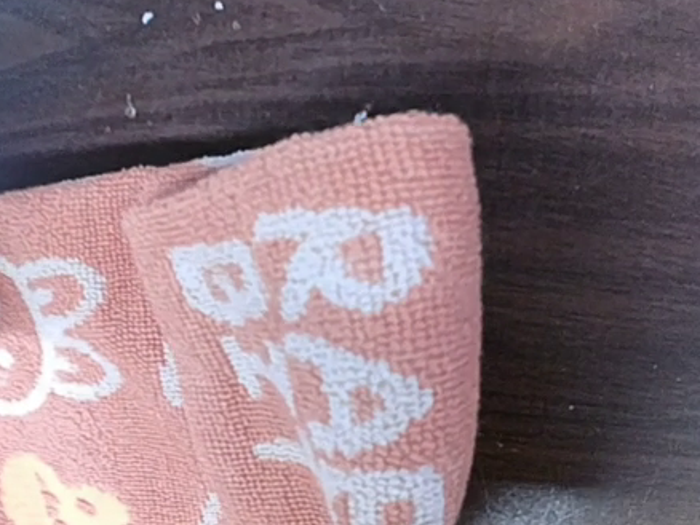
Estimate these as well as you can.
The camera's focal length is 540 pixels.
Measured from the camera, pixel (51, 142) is 0.138m away.
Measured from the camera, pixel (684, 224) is 0.105m away.
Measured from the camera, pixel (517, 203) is 0.113m away.
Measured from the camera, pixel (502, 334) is 0.116m away.
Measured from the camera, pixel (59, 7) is 0.135m away.
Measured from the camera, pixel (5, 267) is 0.120m away.
